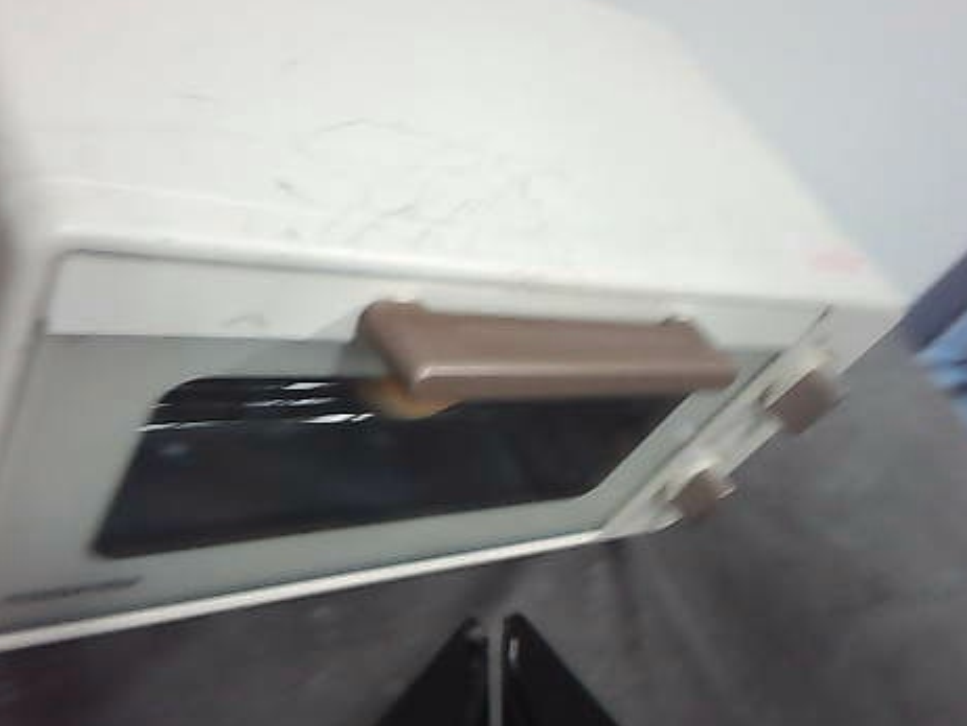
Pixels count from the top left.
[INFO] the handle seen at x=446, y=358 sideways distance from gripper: Left 1.3 cm.
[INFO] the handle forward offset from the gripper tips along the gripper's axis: 11.3 cm.
